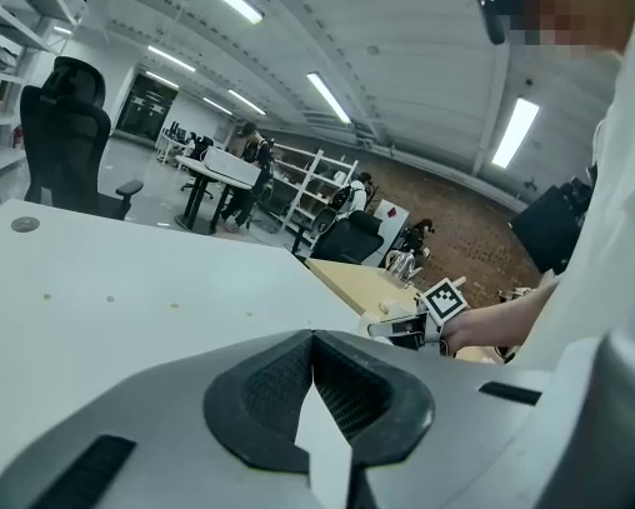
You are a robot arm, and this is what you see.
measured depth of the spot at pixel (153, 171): 302 cm
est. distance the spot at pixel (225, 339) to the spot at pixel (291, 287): 25 cm
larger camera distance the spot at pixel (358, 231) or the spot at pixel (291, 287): The spot at pixel (358, 231)
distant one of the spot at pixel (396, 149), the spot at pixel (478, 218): The spot at pixel (396, 149)
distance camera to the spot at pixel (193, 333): 22 cm
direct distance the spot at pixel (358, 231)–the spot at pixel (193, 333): 160 cm
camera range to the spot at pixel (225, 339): 24 cm
